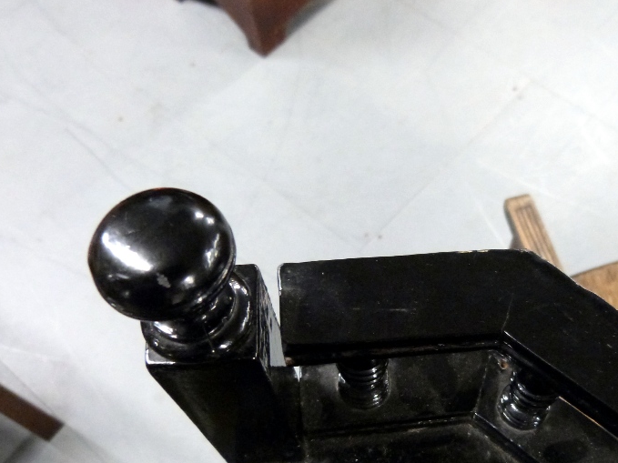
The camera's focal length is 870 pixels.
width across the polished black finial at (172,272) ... 3.9 centimeters
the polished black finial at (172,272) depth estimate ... 23.8 centimeters
